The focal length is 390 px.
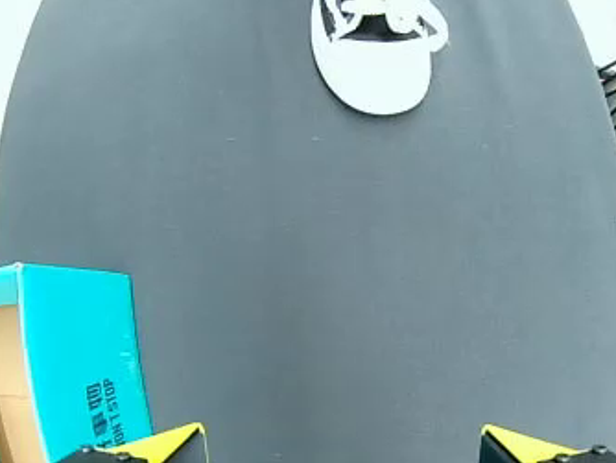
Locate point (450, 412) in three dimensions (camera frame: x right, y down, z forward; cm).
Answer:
(12.0, 15.0, 28.7)

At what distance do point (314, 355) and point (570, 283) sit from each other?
242 millimetres

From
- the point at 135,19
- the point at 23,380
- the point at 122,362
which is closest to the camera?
the point at 122,362

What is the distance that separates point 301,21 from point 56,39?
31.8 cm

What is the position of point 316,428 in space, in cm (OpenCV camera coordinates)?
(0.5, 16.2, 29.3)

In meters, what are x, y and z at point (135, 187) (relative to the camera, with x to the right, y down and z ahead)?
(-0.159, -0.045, 0.335)

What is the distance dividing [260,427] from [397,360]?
129mm

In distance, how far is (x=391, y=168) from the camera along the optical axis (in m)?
0.321

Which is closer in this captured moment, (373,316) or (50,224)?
(373,316)

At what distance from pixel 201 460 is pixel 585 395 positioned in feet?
1.167

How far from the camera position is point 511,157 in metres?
0.316

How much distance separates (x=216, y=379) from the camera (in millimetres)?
305

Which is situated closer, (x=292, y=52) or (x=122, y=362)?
(x=122, y=362)

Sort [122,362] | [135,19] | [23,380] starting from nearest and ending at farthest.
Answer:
[122,362], [23,380], [135,19]

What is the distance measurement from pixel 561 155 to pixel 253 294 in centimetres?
31.2

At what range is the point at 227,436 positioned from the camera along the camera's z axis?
297 millimetres

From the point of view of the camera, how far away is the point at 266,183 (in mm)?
326

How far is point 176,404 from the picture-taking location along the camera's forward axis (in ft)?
0.999

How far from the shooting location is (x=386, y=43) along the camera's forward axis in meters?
0.282

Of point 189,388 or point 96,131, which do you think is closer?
point 189,388

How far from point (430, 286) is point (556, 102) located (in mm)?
235

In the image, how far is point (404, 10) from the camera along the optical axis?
0.266 meters

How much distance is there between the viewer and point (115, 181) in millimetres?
338
